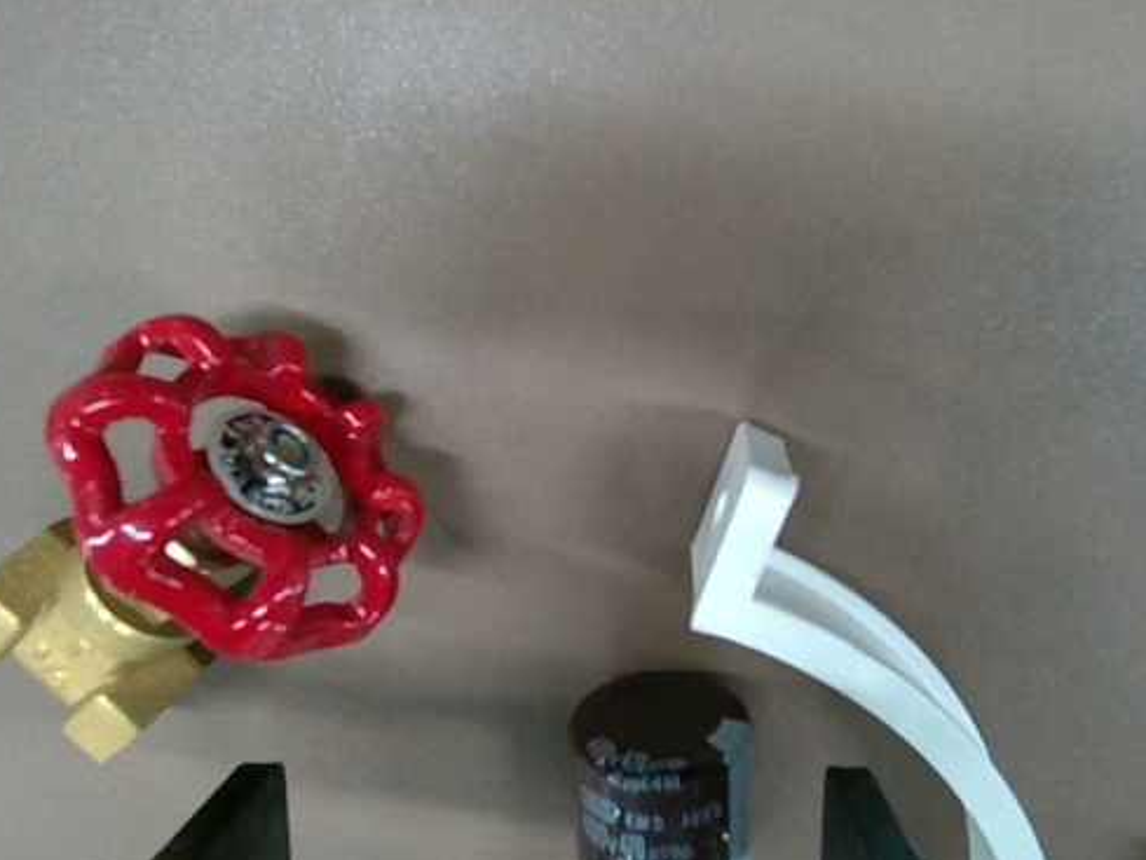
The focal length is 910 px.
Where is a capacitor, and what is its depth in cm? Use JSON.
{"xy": [659, 741], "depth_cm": 14.1}
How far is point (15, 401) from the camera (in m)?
0.151
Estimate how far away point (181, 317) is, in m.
0.121
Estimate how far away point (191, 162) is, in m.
0.138
